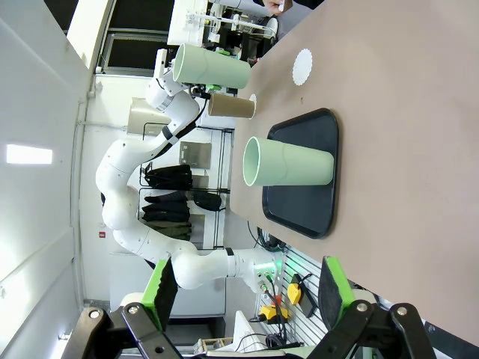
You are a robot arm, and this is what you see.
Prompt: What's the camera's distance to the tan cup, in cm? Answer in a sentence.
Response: As far as I can tell, the tan cup is 90.2 centimetres from the camera.

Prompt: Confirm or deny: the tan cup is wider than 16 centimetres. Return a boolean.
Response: false

